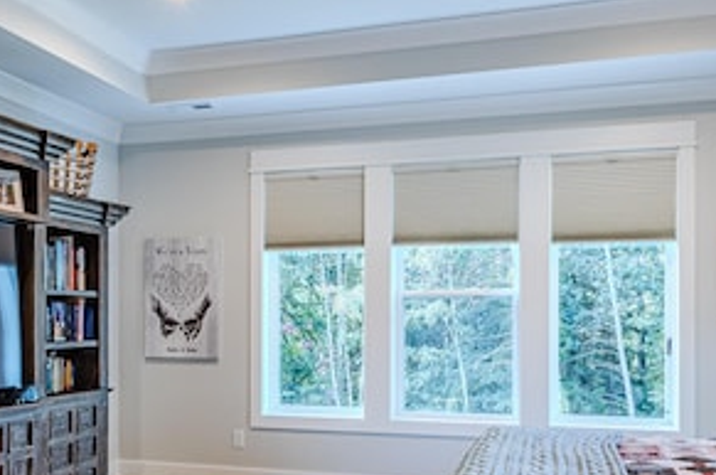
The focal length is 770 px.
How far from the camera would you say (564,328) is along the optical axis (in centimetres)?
486

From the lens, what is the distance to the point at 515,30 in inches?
171

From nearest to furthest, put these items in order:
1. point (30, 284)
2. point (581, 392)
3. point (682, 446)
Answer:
point (682, 446), point (30, 284), point (581, 392)

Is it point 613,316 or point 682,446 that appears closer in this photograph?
point 682,446

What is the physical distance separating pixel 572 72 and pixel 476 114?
0.76 metres

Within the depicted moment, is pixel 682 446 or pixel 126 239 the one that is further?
pixel 126 239

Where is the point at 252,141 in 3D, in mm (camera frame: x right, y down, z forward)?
(-741, -645, 5408)

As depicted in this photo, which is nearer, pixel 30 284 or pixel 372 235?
pixel 30 284

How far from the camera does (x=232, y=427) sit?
17.2 ft

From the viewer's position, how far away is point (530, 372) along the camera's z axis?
4795 mm

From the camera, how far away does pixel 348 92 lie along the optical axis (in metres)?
4.72

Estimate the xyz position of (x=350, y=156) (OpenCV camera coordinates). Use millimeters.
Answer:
(-58, -520, 5210)

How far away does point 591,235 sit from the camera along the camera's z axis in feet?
15.8

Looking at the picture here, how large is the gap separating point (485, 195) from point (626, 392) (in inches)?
59.0

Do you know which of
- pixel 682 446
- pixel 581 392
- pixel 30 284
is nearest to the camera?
pixel 682 446

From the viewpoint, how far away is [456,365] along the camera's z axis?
5016 millimetres

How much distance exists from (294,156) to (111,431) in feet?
7.72

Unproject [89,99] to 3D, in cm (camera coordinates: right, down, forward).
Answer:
(-169, -85, 490)

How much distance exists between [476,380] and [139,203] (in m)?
2.70

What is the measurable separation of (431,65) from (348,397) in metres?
2.22

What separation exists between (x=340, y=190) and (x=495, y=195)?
1.03 metres

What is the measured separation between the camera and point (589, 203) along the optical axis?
4.85 meters

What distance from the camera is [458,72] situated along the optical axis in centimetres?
443
